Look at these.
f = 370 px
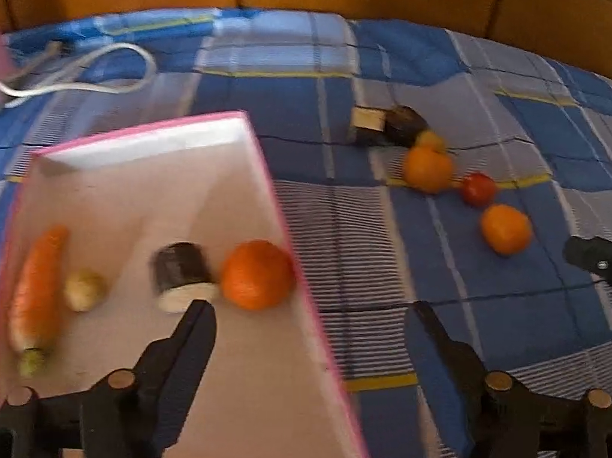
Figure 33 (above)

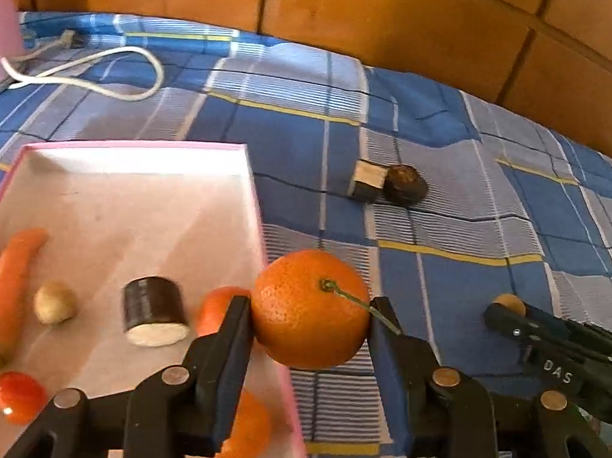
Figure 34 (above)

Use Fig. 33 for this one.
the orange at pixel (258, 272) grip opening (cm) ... 4.1
